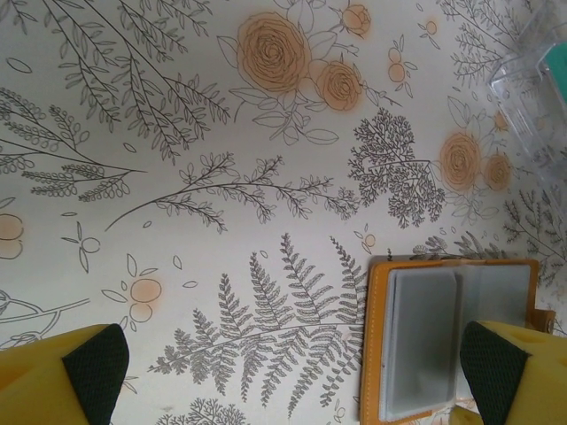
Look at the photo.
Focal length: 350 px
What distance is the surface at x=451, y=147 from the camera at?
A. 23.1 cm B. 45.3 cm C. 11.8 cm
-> A.
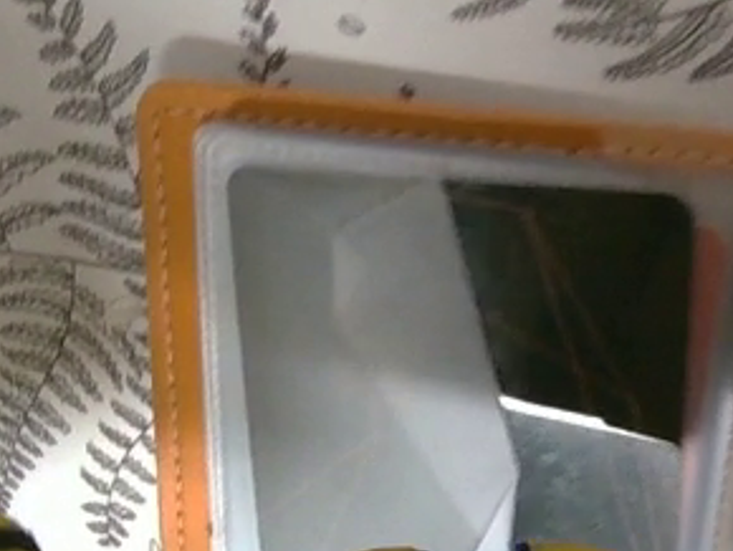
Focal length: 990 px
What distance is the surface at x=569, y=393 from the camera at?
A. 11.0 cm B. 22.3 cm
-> A.
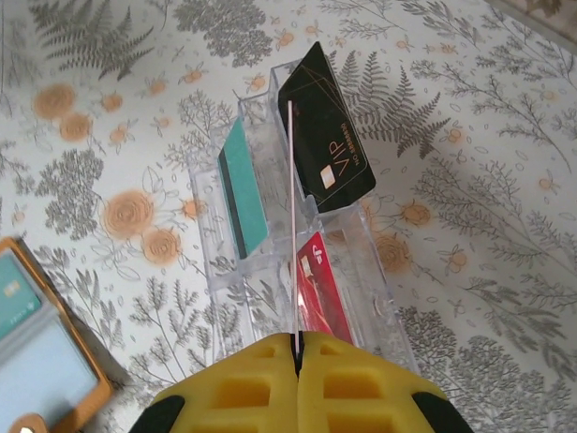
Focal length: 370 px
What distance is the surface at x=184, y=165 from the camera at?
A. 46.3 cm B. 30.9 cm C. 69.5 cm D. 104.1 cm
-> B.
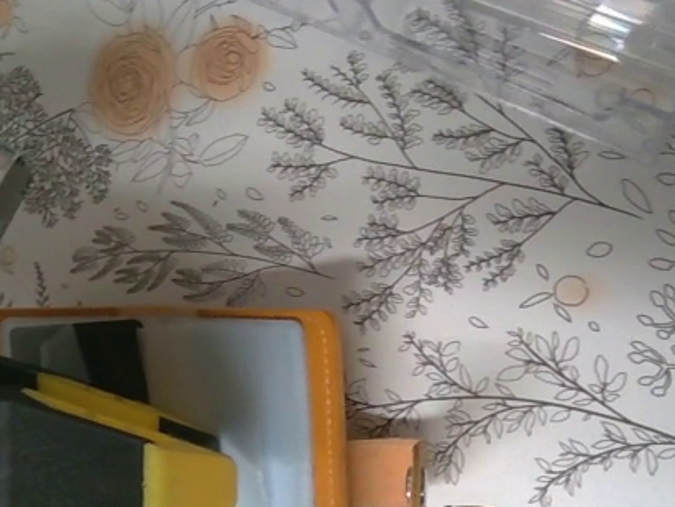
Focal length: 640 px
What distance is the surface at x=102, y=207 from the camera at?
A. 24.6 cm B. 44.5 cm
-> A.
